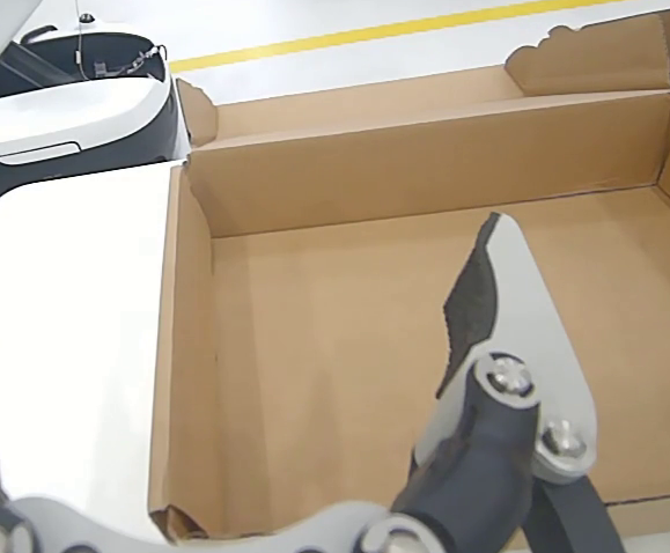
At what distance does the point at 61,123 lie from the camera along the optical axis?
44.72 inches

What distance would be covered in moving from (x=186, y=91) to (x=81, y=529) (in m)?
0.54

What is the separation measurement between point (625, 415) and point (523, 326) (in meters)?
0.23

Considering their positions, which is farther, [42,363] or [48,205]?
[48,205]

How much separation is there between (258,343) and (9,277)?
7.91 inches

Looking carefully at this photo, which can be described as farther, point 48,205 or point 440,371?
point 48,205

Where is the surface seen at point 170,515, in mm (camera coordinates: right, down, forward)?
(-58, 86, 203)

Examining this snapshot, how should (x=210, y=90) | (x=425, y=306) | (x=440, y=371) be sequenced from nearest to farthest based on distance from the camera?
(x=440, y=371) → (x=425, y=306) → (x=210, y=90)

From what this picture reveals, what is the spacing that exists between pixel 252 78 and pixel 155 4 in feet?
2.75

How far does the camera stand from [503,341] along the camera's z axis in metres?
0.10

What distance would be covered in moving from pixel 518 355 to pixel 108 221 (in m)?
0.37

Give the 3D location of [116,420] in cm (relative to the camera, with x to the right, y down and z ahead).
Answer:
(-12.4, 8.5, 31.3)

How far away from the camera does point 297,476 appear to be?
0.917 feet

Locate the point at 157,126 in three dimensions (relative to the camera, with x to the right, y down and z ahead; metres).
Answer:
(-0.419, -0.359, 1.266)

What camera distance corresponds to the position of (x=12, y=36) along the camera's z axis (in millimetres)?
1108

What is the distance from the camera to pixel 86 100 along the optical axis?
1.19m

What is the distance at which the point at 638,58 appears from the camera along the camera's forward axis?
15.72 inches

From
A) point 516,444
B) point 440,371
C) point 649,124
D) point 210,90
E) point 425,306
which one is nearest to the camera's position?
point 516,444

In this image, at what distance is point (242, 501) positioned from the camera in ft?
0.89

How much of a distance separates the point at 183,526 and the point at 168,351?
2.70 inches

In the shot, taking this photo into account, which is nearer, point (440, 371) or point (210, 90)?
point (440, 371)

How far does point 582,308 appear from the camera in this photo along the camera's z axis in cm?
34.8

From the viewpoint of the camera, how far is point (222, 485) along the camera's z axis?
269mm
